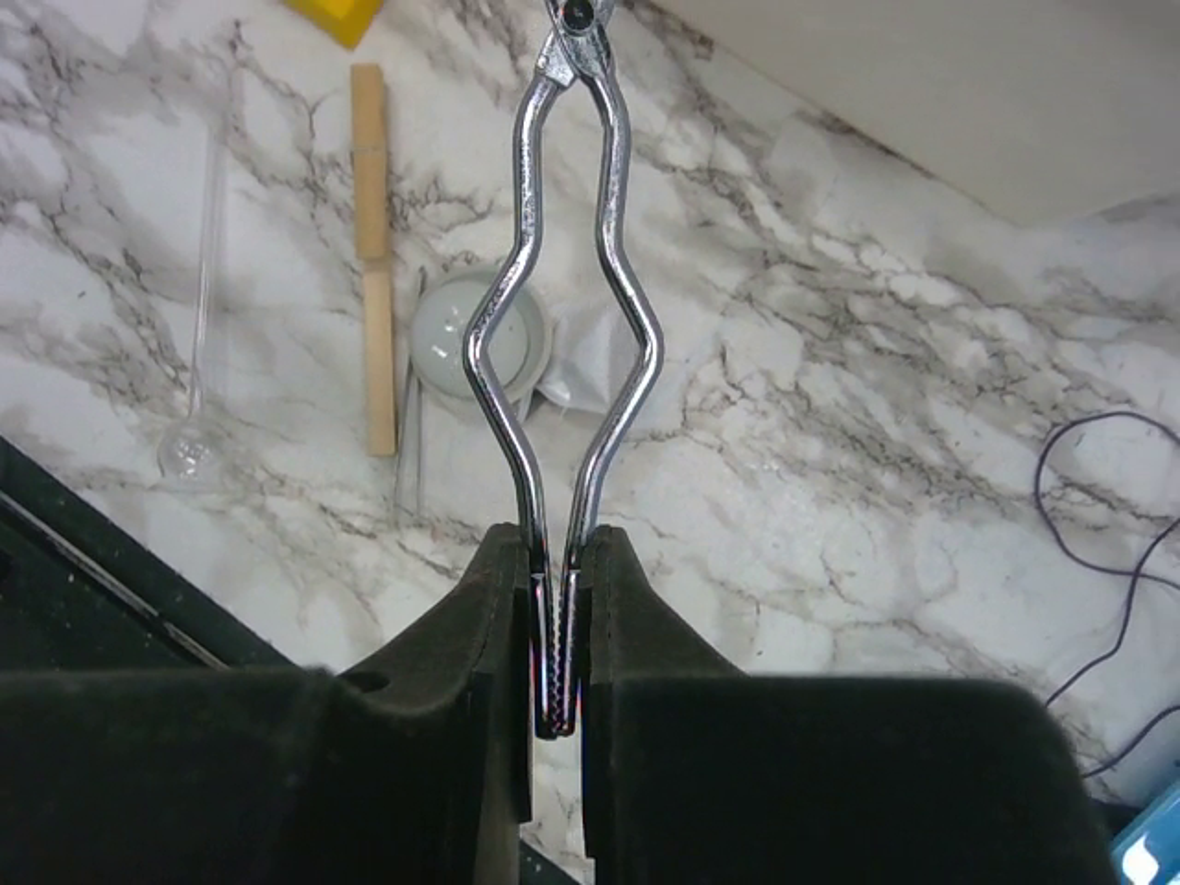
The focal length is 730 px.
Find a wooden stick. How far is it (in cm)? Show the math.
Position in the image: (371, 152)
Opposite edges: (366, 65), (380, 455)
Span in the image = sqrt((380 - 366)^2 + (455 - 65)^2) = 390 px
Physical span: about 17.6 cm
Depth = focal length * physical span / span in the image = 730 * 17.6 / 390 = 32.9 cm
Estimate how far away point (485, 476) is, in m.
0.344
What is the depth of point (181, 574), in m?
0.338
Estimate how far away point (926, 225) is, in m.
0.351
